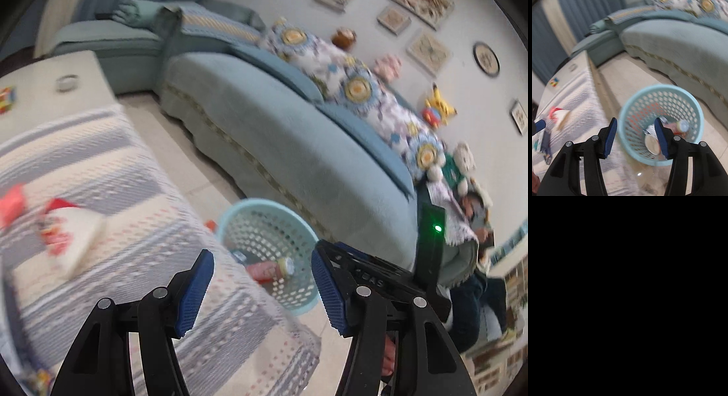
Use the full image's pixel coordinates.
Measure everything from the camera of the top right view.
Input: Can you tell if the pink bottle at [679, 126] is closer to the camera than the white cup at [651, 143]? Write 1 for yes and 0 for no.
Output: 1
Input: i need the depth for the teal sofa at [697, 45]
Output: 12.3 inches or so.
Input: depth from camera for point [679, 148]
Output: 2.3 inches.
